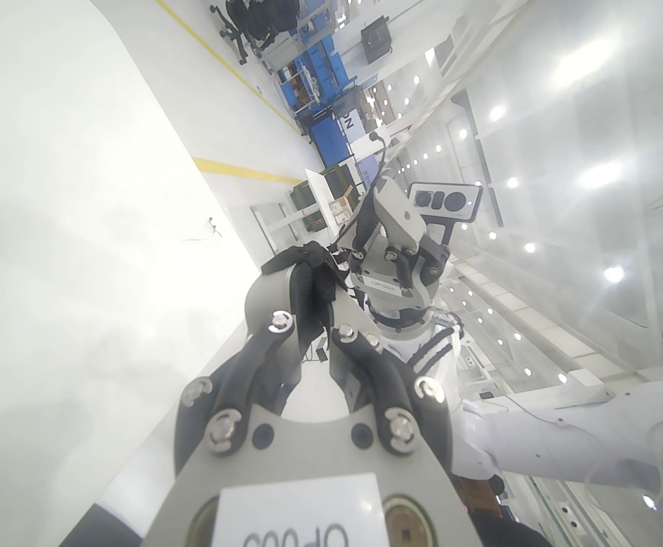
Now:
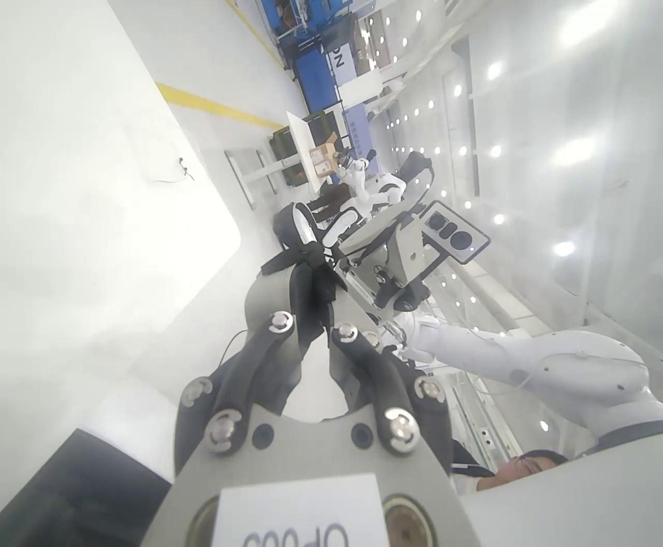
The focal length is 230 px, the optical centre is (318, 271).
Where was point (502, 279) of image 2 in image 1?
[547, 313]
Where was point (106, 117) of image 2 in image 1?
[149, 190]
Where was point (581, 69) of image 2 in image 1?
[586, 102]
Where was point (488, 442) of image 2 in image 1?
[573, 524]
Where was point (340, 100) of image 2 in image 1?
[352, 154]
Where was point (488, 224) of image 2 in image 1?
[519, 253]
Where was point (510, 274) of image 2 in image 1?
[555, 306]
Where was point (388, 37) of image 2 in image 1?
[391, 99]
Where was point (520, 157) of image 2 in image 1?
[540, 186]
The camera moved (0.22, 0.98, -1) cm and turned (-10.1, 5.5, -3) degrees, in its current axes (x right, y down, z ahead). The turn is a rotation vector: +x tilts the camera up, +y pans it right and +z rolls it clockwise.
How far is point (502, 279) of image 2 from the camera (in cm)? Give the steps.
In image 1: (547, 313)
Lens distortion: small
Without the rotation = (547, 313) rotated by (10.1, -5.5, 3) degrees = (502, 280)
Shift in y = 280 - 279 = 1 px, too small to triangulate
Depth ≈ 534.0 cm
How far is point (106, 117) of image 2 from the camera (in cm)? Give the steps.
In image 1: (149, 190)
Lens distortion: small
Without the rotation = (149, 190) rotated by (10.1, -5.5, 3) degrees = (100, 120)
Shift in x = 100 - 106 = -6 px, too small to triangulate
Depth ≈ 30.9 cm
